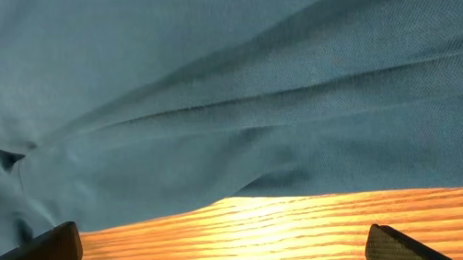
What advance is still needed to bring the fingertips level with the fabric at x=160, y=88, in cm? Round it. 16 cm
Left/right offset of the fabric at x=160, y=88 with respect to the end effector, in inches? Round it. Left: 2 in
